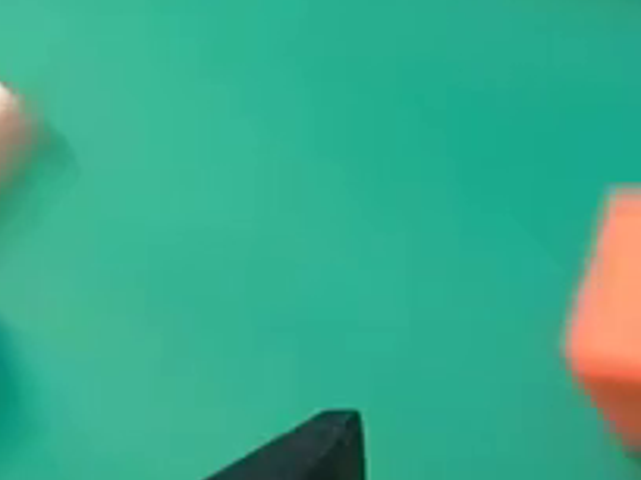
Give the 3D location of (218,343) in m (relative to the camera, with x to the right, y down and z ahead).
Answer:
(-0.019, 0.021, 0.215)

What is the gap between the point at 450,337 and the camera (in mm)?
186

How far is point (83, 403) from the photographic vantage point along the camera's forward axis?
8.79 inches

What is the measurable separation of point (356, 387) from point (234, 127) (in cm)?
8.4

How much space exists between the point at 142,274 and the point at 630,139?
0.11m

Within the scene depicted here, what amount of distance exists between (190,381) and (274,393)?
21mm

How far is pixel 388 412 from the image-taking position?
7.26 inches

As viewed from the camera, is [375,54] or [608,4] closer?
[608,4]

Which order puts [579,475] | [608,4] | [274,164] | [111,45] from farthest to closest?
[111,45]
[274,164]
[608,4]
[579,475]

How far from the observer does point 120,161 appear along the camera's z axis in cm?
26.4

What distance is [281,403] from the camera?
0.20m

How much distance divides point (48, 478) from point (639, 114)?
13.8 centimetres

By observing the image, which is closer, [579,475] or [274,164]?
[579,475]

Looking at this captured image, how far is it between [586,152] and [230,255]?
0.261ft

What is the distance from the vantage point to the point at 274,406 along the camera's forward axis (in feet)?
0.65

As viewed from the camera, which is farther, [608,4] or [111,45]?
[111,45]

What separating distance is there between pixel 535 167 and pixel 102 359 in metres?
0.10

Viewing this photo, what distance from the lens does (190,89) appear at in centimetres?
26.7

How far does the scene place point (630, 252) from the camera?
139 millimetres

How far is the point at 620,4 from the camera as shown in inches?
8.32

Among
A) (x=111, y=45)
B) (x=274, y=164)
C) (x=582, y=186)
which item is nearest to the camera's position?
(x=582, y=186)

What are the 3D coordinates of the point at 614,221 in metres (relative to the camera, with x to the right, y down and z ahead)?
(0.043, -0.003, 0.144)

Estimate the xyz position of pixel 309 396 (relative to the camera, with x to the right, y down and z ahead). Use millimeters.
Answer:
(-1, 30, 195)
